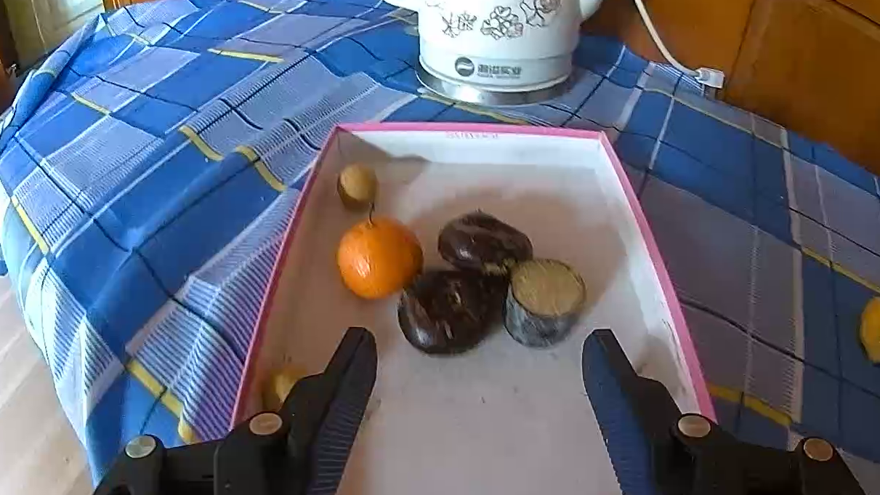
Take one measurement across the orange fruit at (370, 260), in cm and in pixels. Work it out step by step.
Real span: about 4.0 cm
Edges: (341, 276), (415, 237)
Apparent span = sqrt((415 - 341)^2 + (276 - 237)^2) = 84 px
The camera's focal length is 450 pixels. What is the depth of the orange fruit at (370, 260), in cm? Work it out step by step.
Depth = focal length * real span / apparent span = 450 * 4.0 / 84 = 21.4 cm
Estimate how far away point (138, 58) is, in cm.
48.1
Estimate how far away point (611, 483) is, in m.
0.156
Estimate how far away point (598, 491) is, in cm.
15.4
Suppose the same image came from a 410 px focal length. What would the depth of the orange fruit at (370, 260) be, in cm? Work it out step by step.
Depth = focal length * real span / apparent span = 410 * 4.0 / 84 = 19.5 cm
